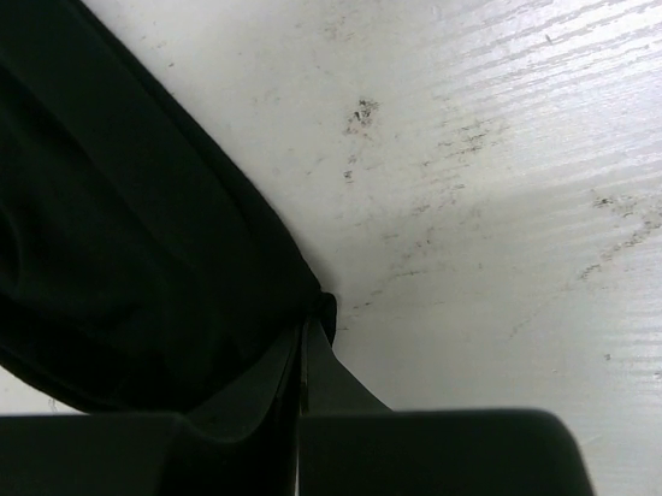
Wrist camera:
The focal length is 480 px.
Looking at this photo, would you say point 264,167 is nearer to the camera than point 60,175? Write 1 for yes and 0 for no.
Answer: 1
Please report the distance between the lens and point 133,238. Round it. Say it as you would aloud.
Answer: Eighteen centimetres.
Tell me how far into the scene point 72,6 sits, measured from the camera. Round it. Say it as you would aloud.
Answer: Seventeen centimetres.
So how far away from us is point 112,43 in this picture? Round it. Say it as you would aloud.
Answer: Seventeen centimetres.
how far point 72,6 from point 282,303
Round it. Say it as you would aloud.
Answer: Thirteen centimetres.
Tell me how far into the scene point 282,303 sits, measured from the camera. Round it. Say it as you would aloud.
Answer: Sixteen centimetres.
